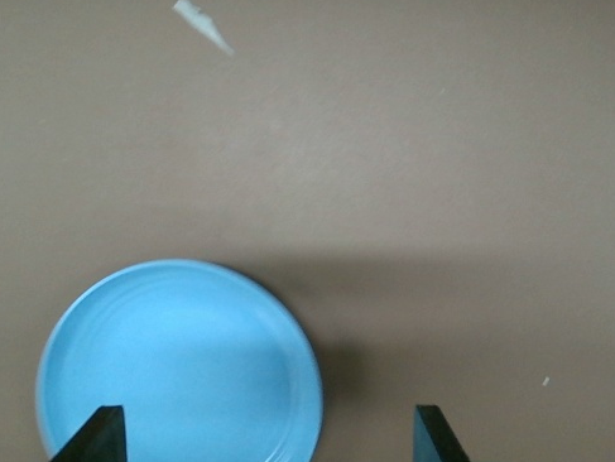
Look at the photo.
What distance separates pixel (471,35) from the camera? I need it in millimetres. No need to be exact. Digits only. 339
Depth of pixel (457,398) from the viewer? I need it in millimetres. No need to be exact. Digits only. 355
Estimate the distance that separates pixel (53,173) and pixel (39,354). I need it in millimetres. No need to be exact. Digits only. 135
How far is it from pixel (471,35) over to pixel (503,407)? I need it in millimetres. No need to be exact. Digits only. 265
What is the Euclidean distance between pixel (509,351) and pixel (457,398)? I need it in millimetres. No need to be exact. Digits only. 50
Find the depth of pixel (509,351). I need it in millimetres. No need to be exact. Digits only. 352
